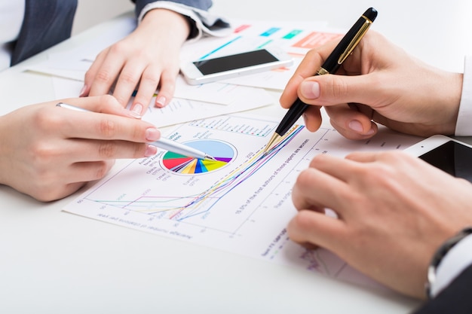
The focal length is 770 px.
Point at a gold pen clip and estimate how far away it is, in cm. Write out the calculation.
Location: (355, 41)
Opposite edges: (338, 63), (369, 19)
Size in pixels = √((369 - 338)² + (63 - 19)²) = 54 px
Real size ≈ 4.2 cm
Depth = focal length × real size / size in pixels = 770 × 4.2 / 54 = 59.9 cm
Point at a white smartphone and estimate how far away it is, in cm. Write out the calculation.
Location: (234, 65)
Opposite edges: (183, 74), (289, 56)
Size in pixels = √((289 - 183)² + (74 - 56)²) = 108 px
Real size ≈ 10.4 cm
Depth = focal length × real size / size in pixels = 770 × 10.4 / 108 = 74.1 cm
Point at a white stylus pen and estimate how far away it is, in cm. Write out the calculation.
Location: (160, 141)
Opposite edges: (57, 104), (216, 160)
Size in pixels = √((216 - 57)² + (160 - 104)²) = 169 px
Real size ≈ 12.3 cm
Depth = focal length × real size / size in pixels = 770 × 12.3 / 169 = 56.0 cm
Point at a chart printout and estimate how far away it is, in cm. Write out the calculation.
Location: (227, 189)
Opposite edges: (67, 207), (417, 141)
Size in pixels = √((417 - 67)² + (207 - 141)²) = 356 px
Real size ≈ 25.4 cm
Depth = focal length × real size / size in pixels = 770 × 25.4 / 356 = 54.9 cm
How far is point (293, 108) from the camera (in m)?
0.61
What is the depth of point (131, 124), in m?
0.54
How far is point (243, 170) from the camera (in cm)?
56.4
